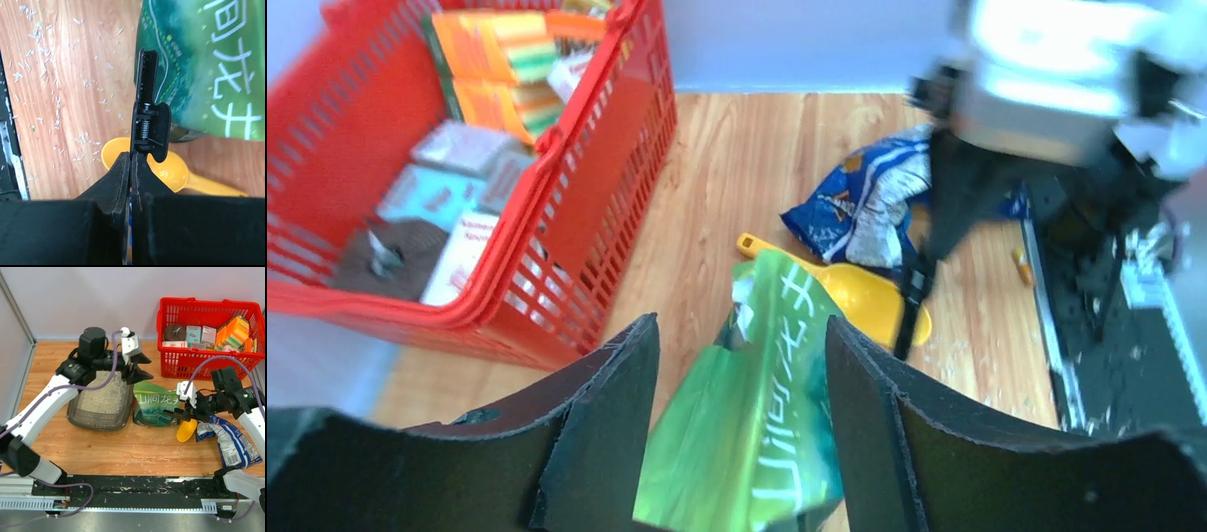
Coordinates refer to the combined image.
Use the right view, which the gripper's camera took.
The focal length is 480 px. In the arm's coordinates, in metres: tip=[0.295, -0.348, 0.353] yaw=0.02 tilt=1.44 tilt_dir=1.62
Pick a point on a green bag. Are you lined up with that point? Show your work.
Green bag: at (755, 431)
Where the gripper would land if lowered straight down: (785, 446)
Error right in the picture ≈ -0.016 m
Error up in the picture ≈ 0.003 m
Picture right, in the arm's axes = (cos(yaw), sin(yaw)) = (cos(0.02), sin(0.02)) = (1.000, 0.020)
Picture up, in the arm's axes = (-sin(yaw), cos(yaw)) = (-0.020, 1.000)
Move = error right × picture right + error up × picture up = -0.016 × (1.000, 0.020) + 0.003 × (-0.020, 1.000) = (-0.016, 0.003) m
Target = tip + move = (0.295, -0.348) + (-0.016, 0.003) = (0.279, -0.345) m
Distance to move = √((-0.016)² + 0.003²) = 0.016 m
Lined up (within 0.02 m)? 0.016 < 0.02, so yes
